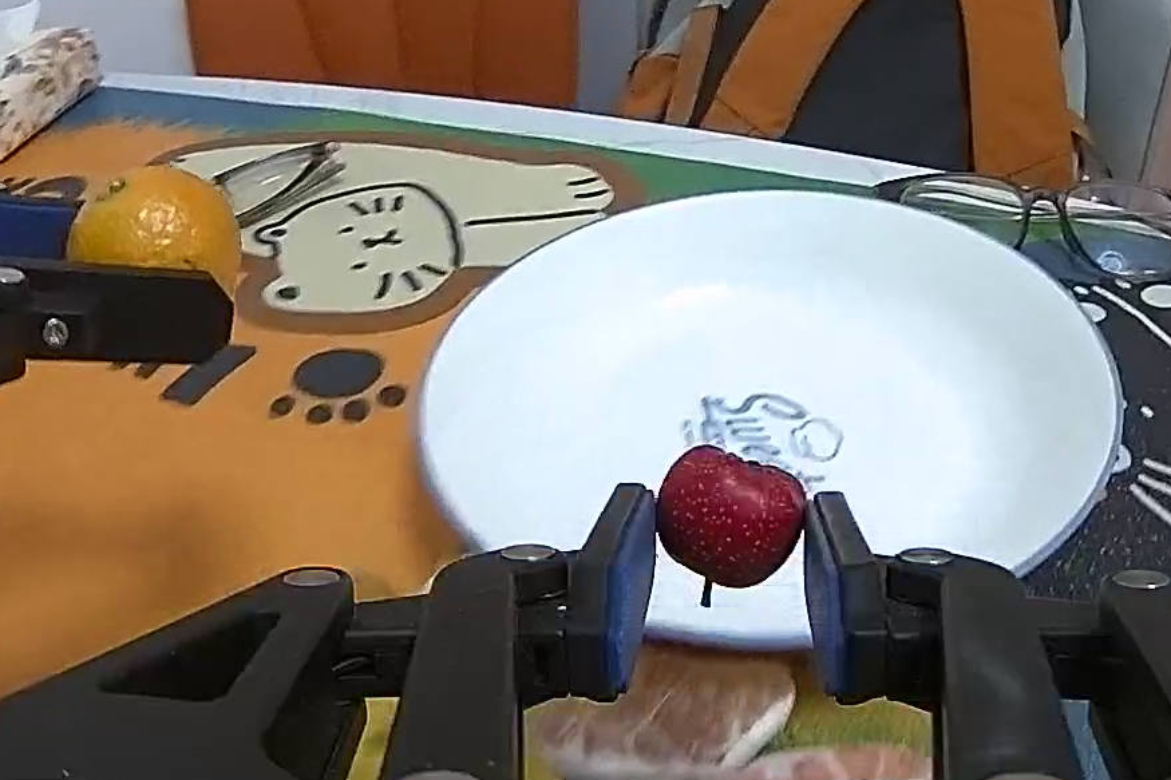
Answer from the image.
Where would you grab the white plate seen at [879, 349], its left or right side, to pull it in toward the middle of the image? Answer: left
To get the white plate seen at [879, 349] out of the picture by the longest sideways route, do I slide it right or left? Answer: left
